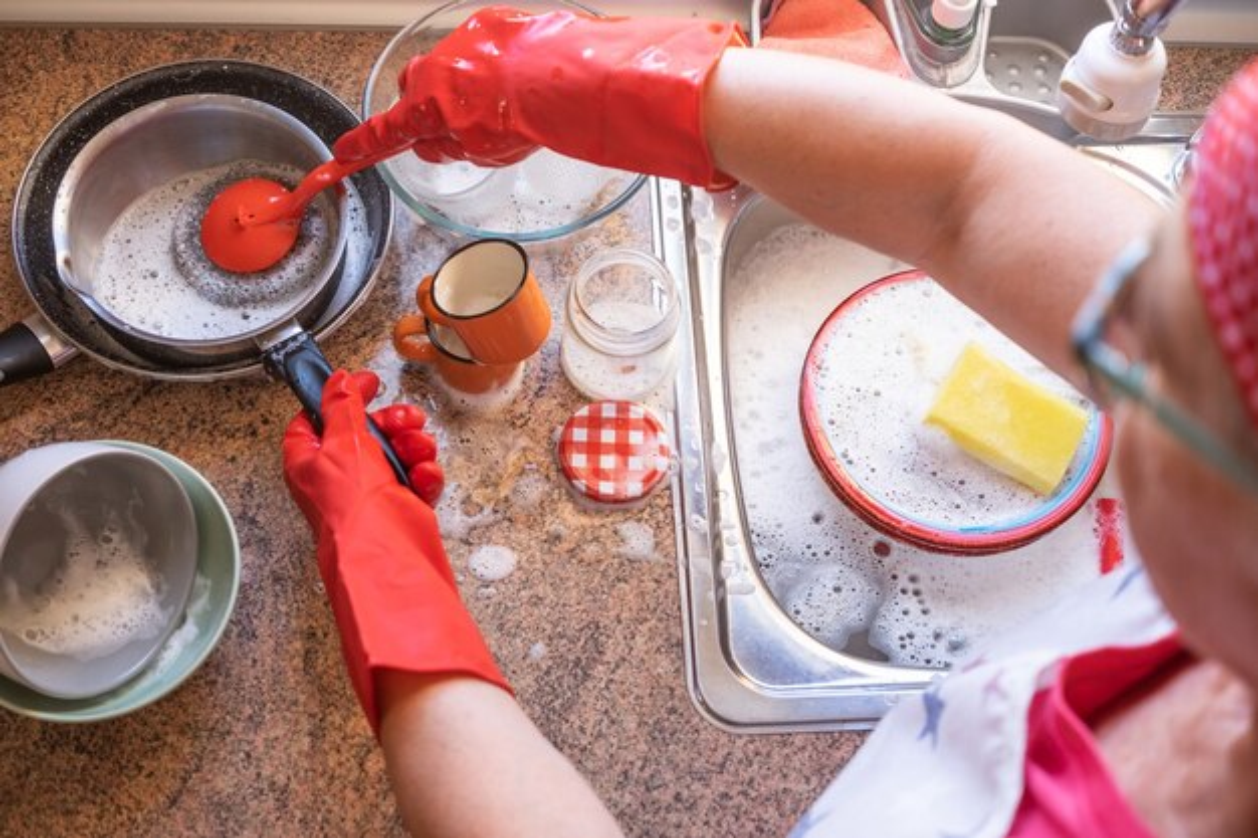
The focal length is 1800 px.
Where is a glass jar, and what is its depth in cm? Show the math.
Position in the image: (619, 326)
Edge pixels: (609, 396), (632, 250)
Span in the image = √((632 - 609)² + (396 - 250)²) = 148 px
Real span ≈ 9.9 cm
Depth = focal length × real span / span in the image = 1800 × 9.9 / 148 = 120.4 cm
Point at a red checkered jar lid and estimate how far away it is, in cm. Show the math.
Position in the image: (613, 453)
Edge pixels: (559, 445), (672, 457)
Span in the image = √((672 - 559)² + (457 - 445)²) = 114 px
Real span ≈ 7.3 cm
Depth = focal length × real span / span in the image = 1800 × 7.3 / 114 = 115.3 cm
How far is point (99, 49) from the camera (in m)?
1.280
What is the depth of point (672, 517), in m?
1.162
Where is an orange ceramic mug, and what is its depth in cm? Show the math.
Position in the image: (489, 302)
Edge pixels: (443, 262), (539, 346)
Span in the image = √((539 - 443)² + (346 - 262)²) = 128 px
Real span ≈ 8.1 cm
Depth = focal length × real span / span in the image = 1800 × 8.1 / 128 = 113.9 cm
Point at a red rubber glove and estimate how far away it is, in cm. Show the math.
Position in the image: (380, 543)
Edge pixels: (332, 374), (425, 672)
Span in the image = √((425 - 332)² + (672 - 374)²) = 312 px
Real span ≈ 18.3 cm
Depth = focal length × real span / span in the image = 1800 × 18.3 / 312 = 105.6 cm
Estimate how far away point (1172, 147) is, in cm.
132.1
